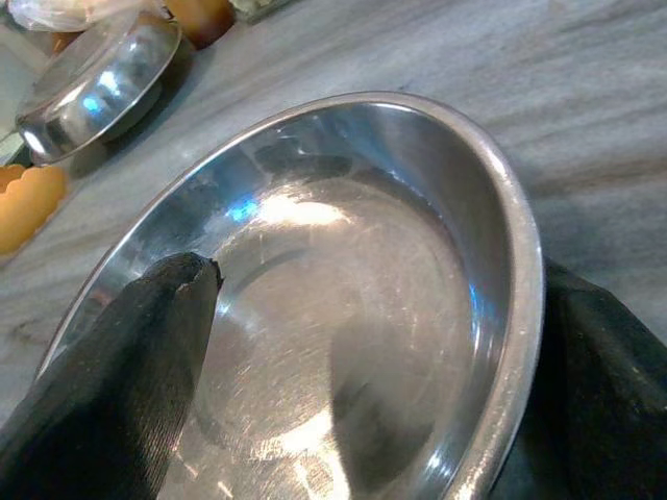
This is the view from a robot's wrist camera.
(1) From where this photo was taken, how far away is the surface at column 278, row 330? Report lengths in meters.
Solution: 0.137 metres
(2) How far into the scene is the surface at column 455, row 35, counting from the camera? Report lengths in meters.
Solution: 0.173 metres
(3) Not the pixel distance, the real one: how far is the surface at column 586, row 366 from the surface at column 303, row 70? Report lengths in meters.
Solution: 0.210 metres
